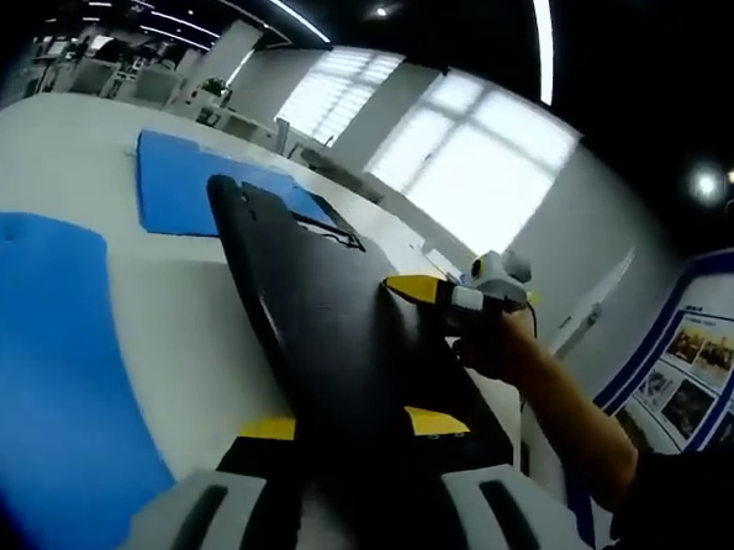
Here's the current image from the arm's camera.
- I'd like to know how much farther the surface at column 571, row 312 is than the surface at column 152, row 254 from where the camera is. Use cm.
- 155 cm
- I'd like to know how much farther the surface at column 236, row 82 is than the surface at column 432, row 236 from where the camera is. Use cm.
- 267 cm
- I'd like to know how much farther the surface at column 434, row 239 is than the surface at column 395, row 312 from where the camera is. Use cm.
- 219 cm
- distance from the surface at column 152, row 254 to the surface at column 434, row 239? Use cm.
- 242 cm
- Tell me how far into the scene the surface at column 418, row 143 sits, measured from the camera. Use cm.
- 252 cm
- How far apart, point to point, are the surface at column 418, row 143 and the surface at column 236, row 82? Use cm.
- 631 cm
